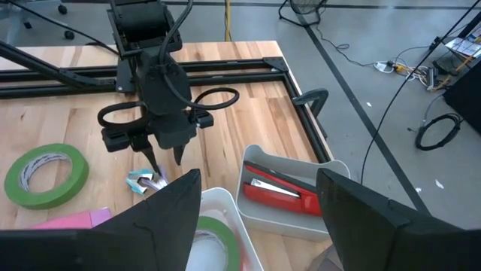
How far vertically does the red stapler at (279, 191) sit from the gripper's forward line, in the gripper's own frame (mm)? No need to be exact. Answer in JSON. Count up as positive.
Answer: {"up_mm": -194}
How far forward, along the gripper's axis, is the red stapler at (279, 191) from the tips of the jaws (mm)? No need to be exact. Answer in JSON.
Answer: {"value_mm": 285}
Quick one: lateral offset from the jaws to the red stapler at (279, 191) (mm)? No need to be exact. Answer in JSON. Count right as positive.
Answer: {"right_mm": 64}
